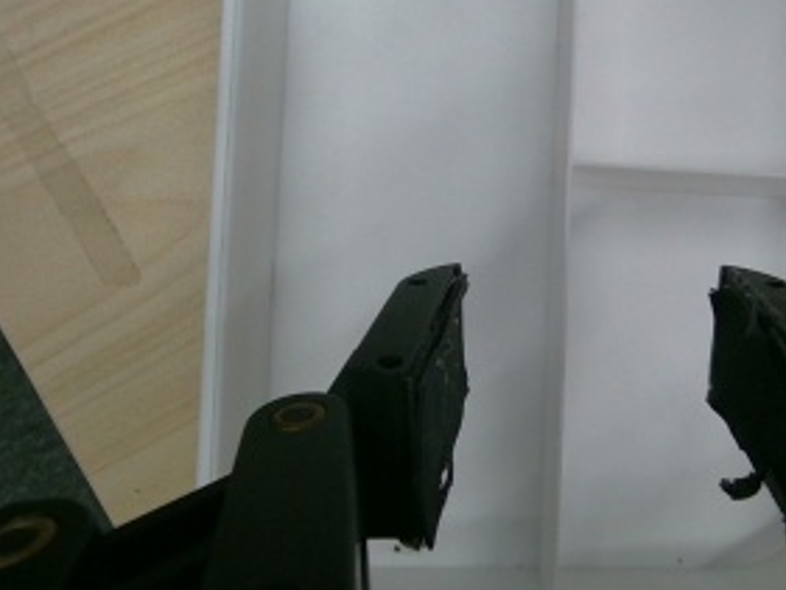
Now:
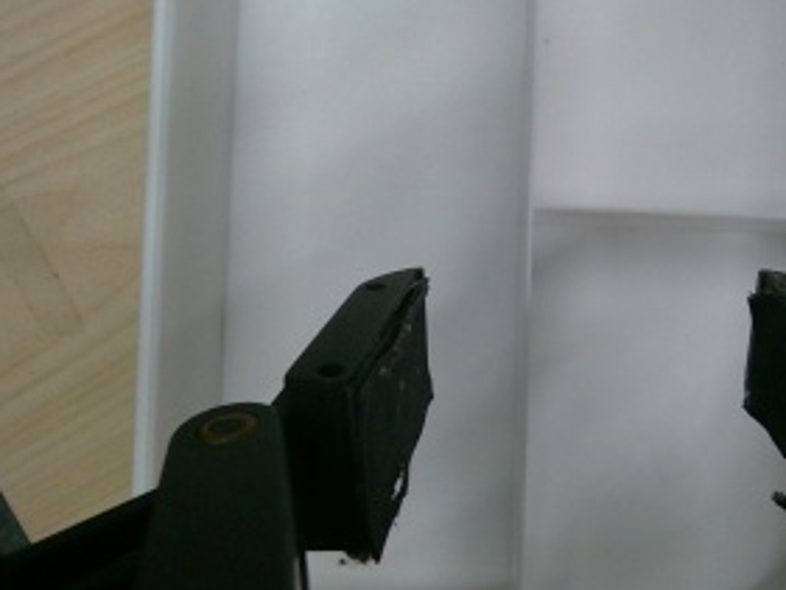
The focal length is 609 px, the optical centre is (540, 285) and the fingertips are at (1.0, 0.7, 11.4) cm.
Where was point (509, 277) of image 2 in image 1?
[544, 244]
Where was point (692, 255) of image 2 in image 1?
[710, 218]
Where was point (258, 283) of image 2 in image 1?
[309, 252]
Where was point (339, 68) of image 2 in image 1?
[386, 42]
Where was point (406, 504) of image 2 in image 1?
[452, 494]
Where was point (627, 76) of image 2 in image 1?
[653, 49]
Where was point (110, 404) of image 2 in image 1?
[164, 351]
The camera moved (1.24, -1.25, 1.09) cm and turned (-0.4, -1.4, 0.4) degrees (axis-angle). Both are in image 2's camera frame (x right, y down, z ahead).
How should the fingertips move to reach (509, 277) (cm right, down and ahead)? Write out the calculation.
In image 1: (544, 244)
Lens distortion: small
Without the rotation = (544, 244) rotated by (0.4, 1.4, -0.4) degrees = (559, 240)
Shift in x = 559 - 509 = 50 px
Pixels from centre = 559 - 540 = 19 px
Depth = (focal length × move right - pixels from centre × move ahead) / shift = (609 × 1.24 - 19 × 1.09) / 50 = (755.16 - 20.71) / 50 = 734.45 / 50 = 14.7 cm
Right of the camera = (x - centre x) × depth / focal length = (509 - 540) × 14.7 / 609 = -0.7 cm
Down from the camera = (y - centre y) × depth / focal length = (277 - 285) × 14.7 / 609 = -0.2 cm
Offset = (right, down, depth) - fingertips = (-0.7, -0.2, 14.7) - (1.0, 0.7, 11.4) = (-1.7, -0.9, 3.3) cm
Would the fingertips close on that exact spot? no
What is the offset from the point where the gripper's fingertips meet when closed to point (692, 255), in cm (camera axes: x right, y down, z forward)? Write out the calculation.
In image 1: (710, 218)
Lens distortion: small
Without the rotation = (710, 218) rotated by (0.4, 1.4, -0.4) degrees = (726, 212)
Shift in y = 212 - 255 = -43 px
Pixels from centre = 212 - 285 = -73 px
Depth = (focal length × move down - pixels from centre × move ahead) / shift = (609 × (-1.25) - (-73) × 1.09) / (-43) = (-761.25 - (-79.57)) / (-43) = -681.68 / (-43) = 15.9 cm
Right of the camera = (x - centre x) × depth / focal length = (692 - 540) × 15.9 / 609 = 4.0 cm
Down from the camera = (y - centre y) × depth / focal length = (255 - 285) × 15.9 / 609 = -0.8 cm
Offset = (right, down, depth) - fingertips = (4.0, -0.8, 15.9) - (1.0, 0.7, 11.4) = (3.0, -1.5, 4.5) cm
Would the fingertips close on that exact spot? no
